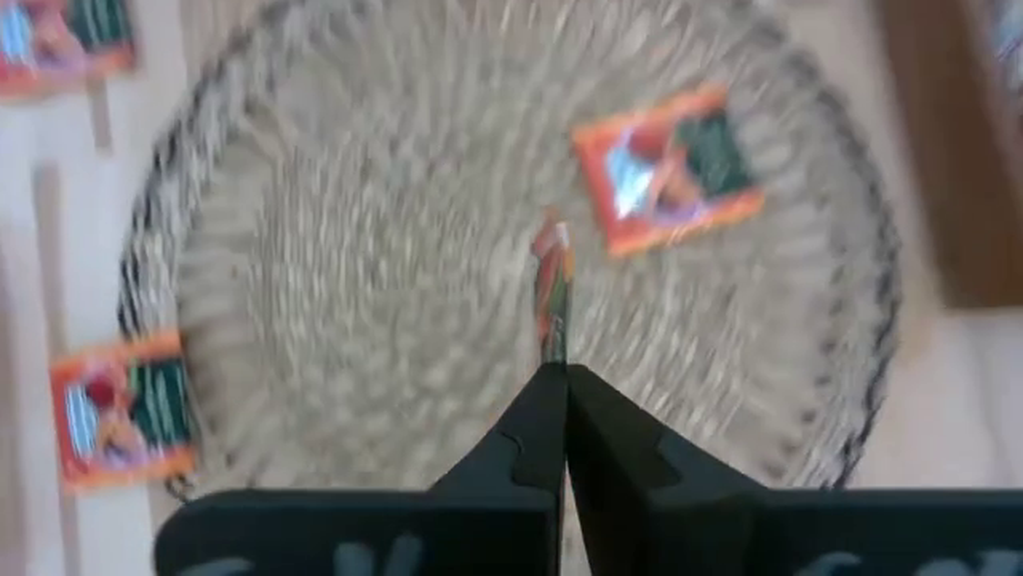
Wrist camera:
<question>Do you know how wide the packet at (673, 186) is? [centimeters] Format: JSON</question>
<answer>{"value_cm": 7.7}</answer>
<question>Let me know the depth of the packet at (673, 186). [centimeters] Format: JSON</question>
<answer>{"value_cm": 25.6}</answer>
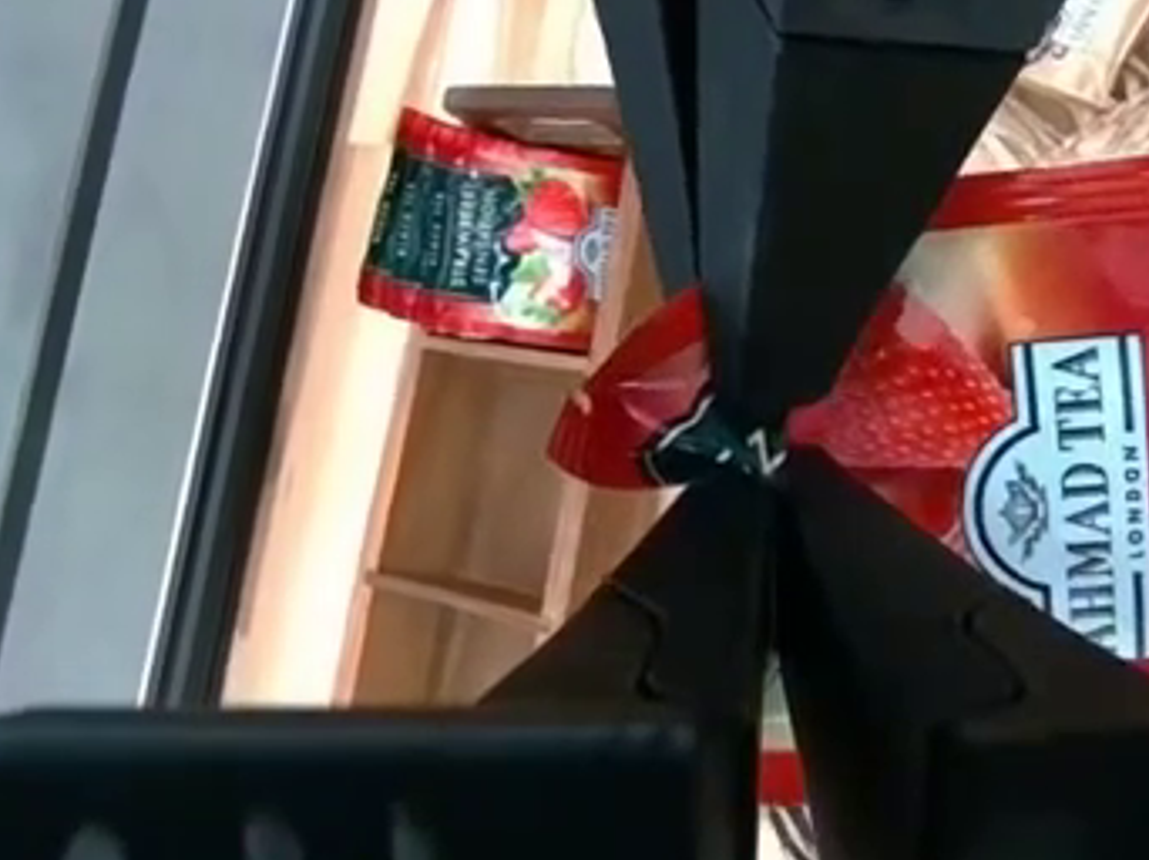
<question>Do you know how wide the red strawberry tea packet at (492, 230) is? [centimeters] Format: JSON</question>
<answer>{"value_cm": 7.2}</answer>
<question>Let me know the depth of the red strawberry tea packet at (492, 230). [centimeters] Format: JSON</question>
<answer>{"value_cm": 34.3}</answer>
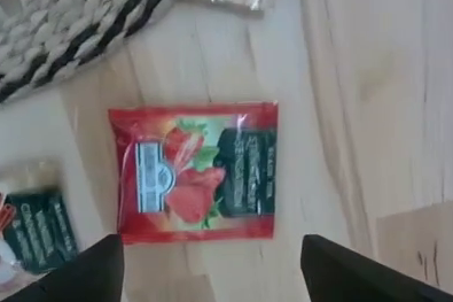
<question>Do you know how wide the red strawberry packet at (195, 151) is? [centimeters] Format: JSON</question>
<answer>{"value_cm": 6.7}</answer>
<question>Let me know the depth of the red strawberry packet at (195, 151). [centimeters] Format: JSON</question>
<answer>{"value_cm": 16.1}</answer>
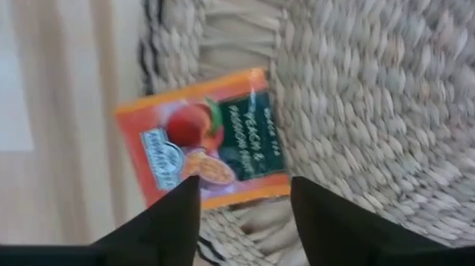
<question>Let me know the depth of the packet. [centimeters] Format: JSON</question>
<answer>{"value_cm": 14.0}</answer>
